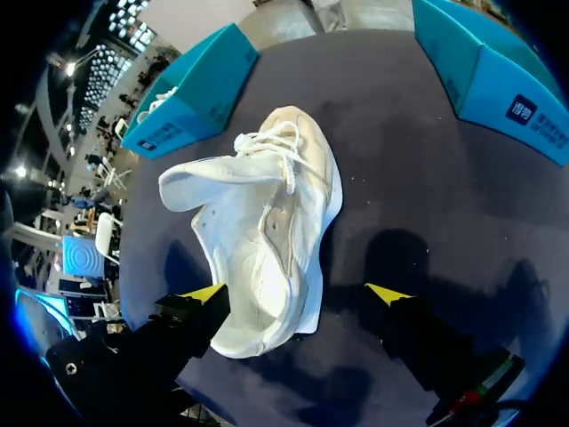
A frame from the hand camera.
Input: What's the depth of the surface at x=363, y=138 in this frame? Don't use digits.
Output: Twenty-two centimetres
Input: What's the depth of the surface at x=258, y=376 in this frame? Don't use digits.
Output: Twenty-one centimetres
Input: What's the depth of the surface at x=428, y=196 in this frame? Don't use digits.
Output: Eighteen centimetres
Input: What's the depth of the surface at x=281, y=334 in this frame? Don't use digits.
Output: Thirteen centimetres
